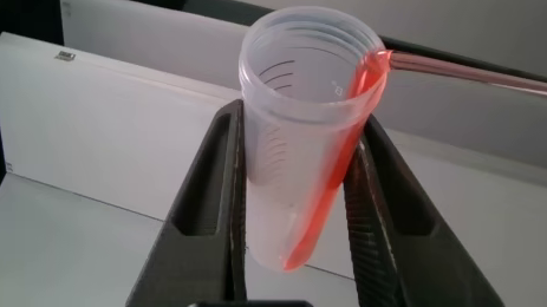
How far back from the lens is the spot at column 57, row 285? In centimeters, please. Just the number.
104.7
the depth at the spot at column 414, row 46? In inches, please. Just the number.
57.1
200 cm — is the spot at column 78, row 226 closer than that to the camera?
yes
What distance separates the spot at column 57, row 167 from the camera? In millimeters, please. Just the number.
1065
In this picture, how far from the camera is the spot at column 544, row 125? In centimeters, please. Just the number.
103.0
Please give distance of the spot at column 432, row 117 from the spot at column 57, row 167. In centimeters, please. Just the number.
105.8
